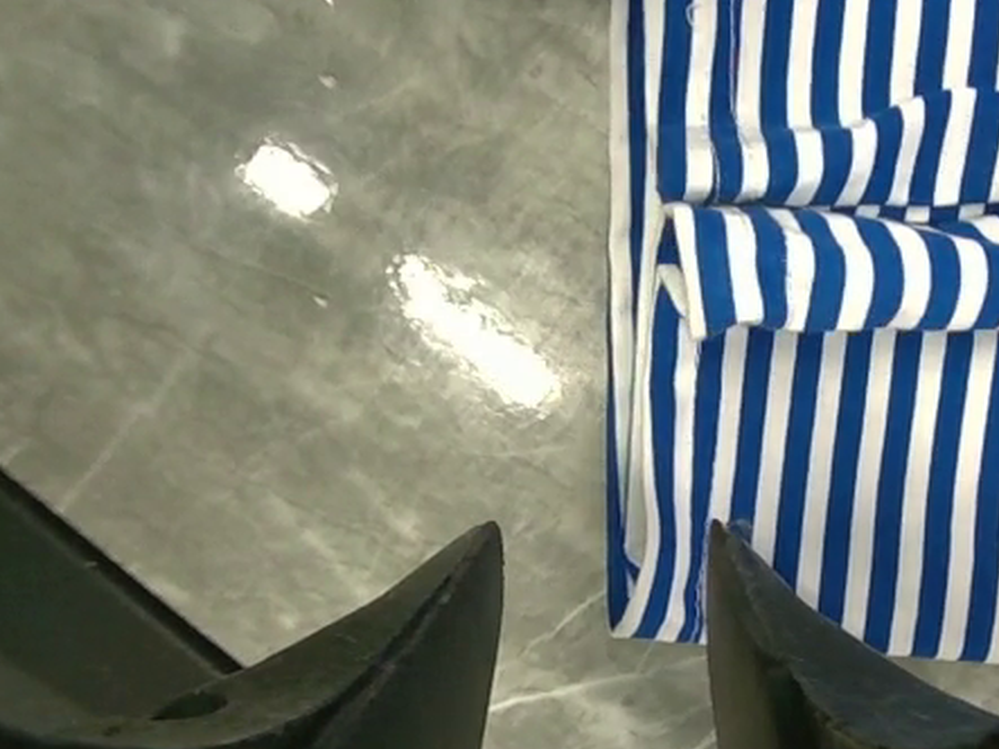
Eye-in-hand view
The separation between the fingertips and the striped cloth seen at column 970, row 321 measures 7.3 centimetres.
